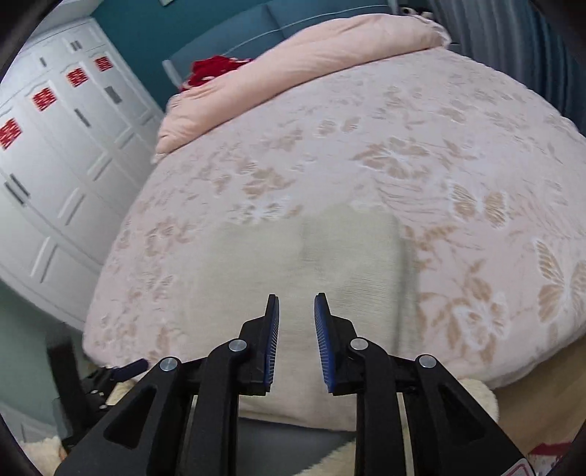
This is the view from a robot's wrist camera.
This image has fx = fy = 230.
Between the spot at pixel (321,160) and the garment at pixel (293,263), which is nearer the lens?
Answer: The garment at pixel (293,263) is closer to the camera.
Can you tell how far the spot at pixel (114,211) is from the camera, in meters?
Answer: Its depth is about 1.226m.
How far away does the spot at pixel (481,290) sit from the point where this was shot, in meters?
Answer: 0.190m or so.
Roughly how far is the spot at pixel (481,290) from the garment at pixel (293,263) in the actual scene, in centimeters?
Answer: They're about 22.4cm apart.
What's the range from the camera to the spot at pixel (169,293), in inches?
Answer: 15.8in from the camera.
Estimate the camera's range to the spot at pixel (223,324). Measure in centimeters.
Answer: The depth is 23.4cm.
